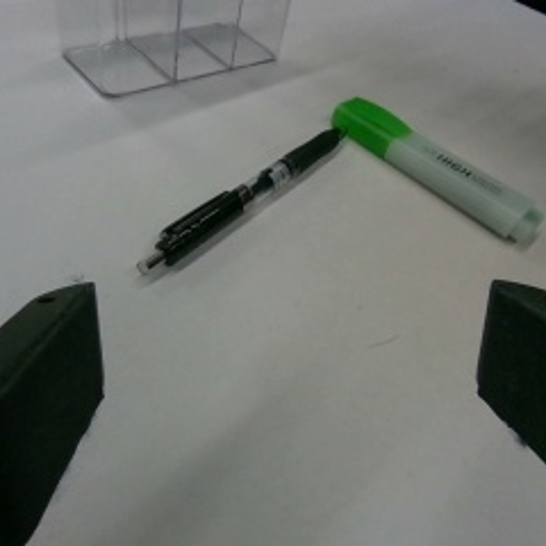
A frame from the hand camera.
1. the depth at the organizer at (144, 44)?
Roughly 0.256 m from the viewpoint.
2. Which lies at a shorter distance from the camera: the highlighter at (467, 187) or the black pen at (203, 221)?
That's the black pen.
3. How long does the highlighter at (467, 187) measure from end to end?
0.122 m or so.
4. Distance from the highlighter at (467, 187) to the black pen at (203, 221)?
Straight line: 0.135 m.
